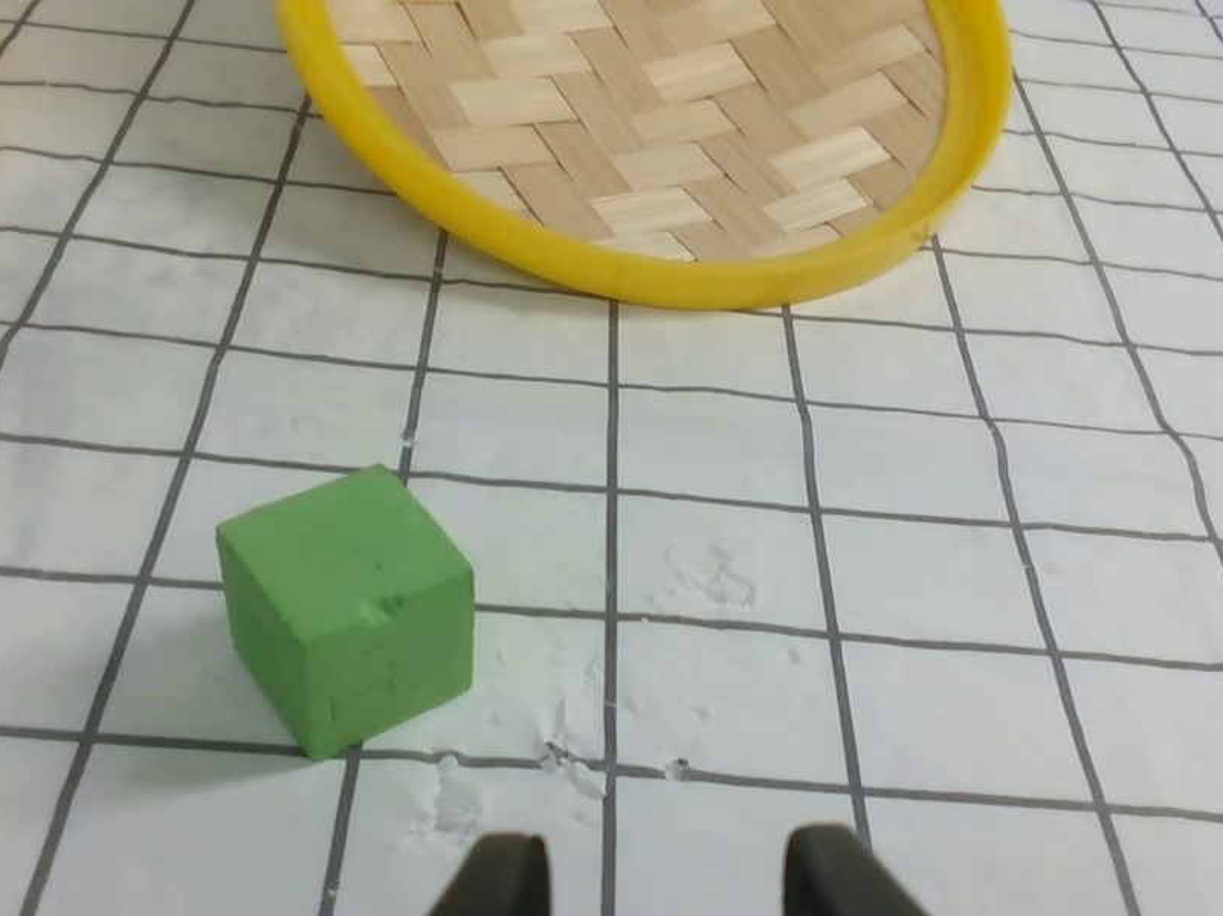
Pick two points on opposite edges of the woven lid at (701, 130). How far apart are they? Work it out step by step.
Actual size ≈ 15.4 cm
Endpoints: (403, 130), (939, 130)
Size in the image = 939 − 403 = 536 px
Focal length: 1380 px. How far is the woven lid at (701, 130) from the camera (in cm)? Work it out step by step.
Distance from the camera = focal length × actual size ÷ size in the image = 1380 × 15.4 ÷ 536 = 39.6 cm
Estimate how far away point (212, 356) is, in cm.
33.3
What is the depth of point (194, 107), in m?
0.413
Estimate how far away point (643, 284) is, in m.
0.360
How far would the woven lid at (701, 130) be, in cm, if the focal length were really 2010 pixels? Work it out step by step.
Distance from the camera = focal length × actual size ÷ size in the image = 2010 × 15.4 ÷ 536 = 57.8 cm
